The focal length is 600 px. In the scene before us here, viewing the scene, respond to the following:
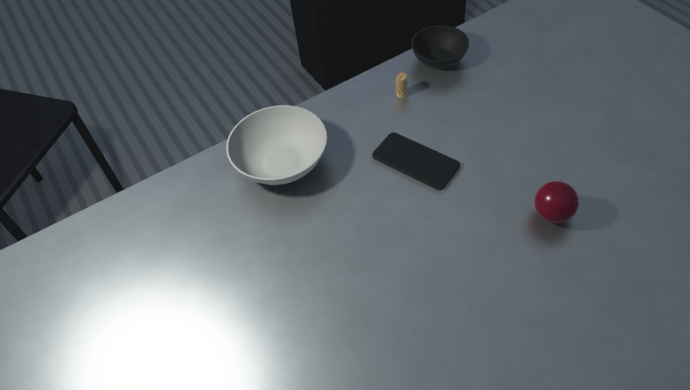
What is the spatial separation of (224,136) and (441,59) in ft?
4.309

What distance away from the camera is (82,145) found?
7.850 feet

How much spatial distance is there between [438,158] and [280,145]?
293 mm

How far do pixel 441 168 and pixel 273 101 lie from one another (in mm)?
1519

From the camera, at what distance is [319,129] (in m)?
1.079

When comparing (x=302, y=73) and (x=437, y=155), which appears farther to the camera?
(x=302, y=73)

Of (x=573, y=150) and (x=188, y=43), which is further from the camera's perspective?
(x=188, y=43)

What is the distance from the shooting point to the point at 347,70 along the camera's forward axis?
244.8 cm

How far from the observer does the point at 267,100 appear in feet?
8.084

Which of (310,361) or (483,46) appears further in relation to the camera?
(483,46)

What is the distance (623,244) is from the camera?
3.062 ft

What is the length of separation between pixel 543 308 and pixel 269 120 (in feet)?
1.899

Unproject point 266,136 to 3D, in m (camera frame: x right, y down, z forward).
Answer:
(-0.146, -0.108, 1.119)

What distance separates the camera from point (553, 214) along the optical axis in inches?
36.51

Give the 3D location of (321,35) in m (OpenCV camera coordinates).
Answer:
(-0.087, -0.599, 2.249)

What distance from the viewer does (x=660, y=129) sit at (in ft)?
3.511

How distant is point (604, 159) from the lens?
1039 millimetres

